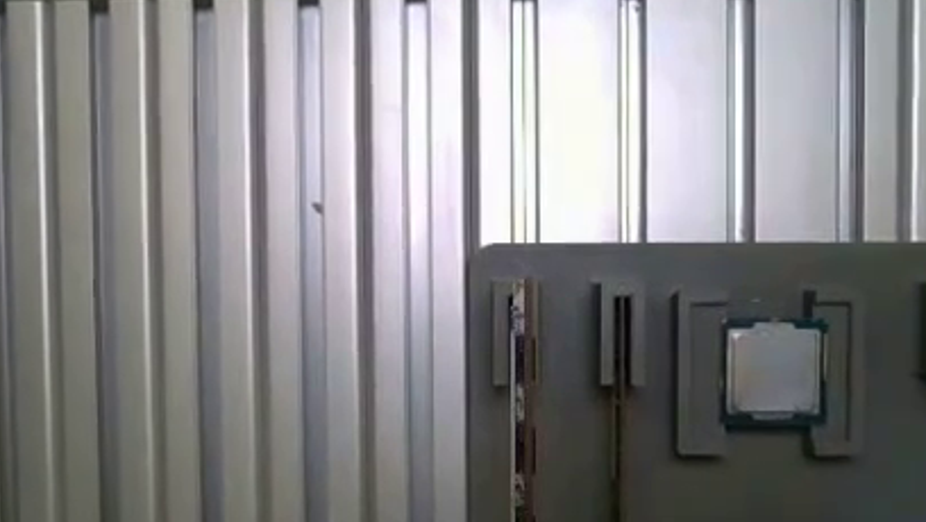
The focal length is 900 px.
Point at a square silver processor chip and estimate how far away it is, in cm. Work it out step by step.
Position in the image: (770, 357)
Opposite edges: (775, 321), (775, 423)
Span in pixels = 423 - 321 = 102 px
Real span ≈ 3.5 cm
Distance = focal length · real span / span in pixels = 900 · 3.5 / 102 = 30.9 cm
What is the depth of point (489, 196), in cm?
32.7
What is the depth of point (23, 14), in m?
0.332
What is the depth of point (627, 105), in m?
0.324
